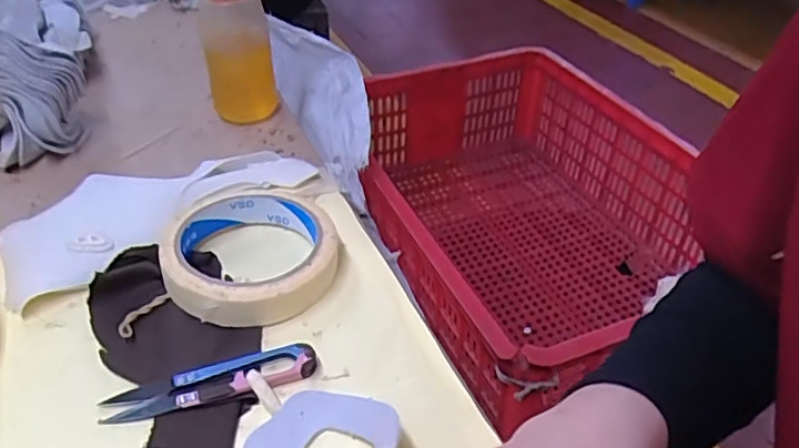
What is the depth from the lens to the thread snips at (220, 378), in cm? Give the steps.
Edge pixels: (97, 421), (317, 362)
Real size across the line of sight ≈ 11.1 cm
Size in pixels = √((317 − 97)² + (421 − 362)²) = 228 px
Focal length ≈ 660 px
Depth = focal length × real size / size in pixels = 660 × 11.1 / 228 = 32.1 cm
